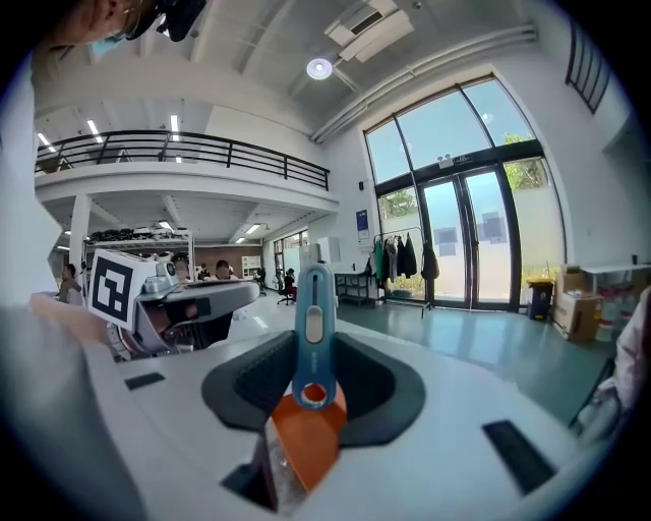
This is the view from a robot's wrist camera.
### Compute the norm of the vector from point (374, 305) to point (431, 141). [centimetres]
358.5 cm

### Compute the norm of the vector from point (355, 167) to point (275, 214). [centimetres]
251.1 cm

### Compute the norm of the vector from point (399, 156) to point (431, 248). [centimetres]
214.2 cm

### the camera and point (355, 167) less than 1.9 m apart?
no

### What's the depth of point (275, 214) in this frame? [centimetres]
424.2 cm

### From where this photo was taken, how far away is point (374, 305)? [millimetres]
3119 mm

